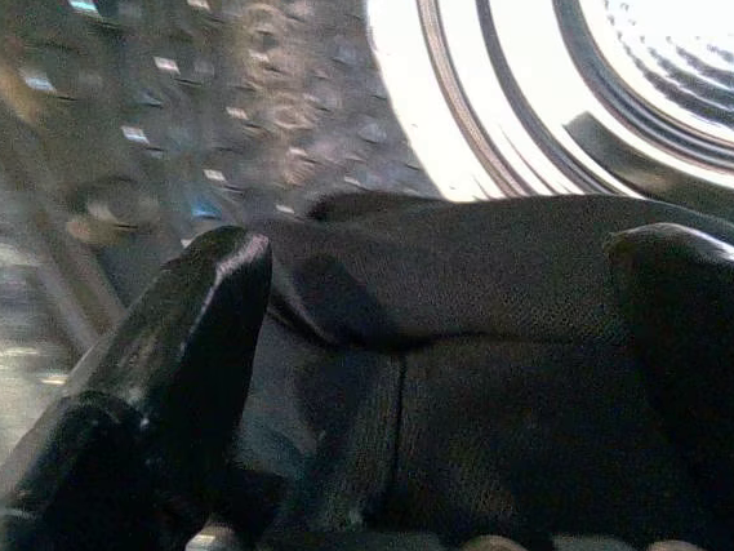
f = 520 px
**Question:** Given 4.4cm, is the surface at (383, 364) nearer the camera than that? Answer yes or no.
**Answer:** No.

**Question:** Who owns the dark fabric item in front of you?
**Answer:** I can't tell from the photo who owns it.

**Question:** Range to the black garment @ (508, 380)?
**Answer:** 10.2cm.

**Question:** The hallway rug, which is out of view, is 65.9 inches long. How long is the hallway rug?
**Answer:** The hallway rug is 65.9 inches long.

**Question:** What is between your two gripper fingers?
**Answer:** Black fabric.

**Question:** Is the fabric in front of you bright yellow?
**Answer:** No, it's black.

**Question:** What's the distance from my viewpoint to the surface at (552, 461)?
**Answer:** 9.0cm.

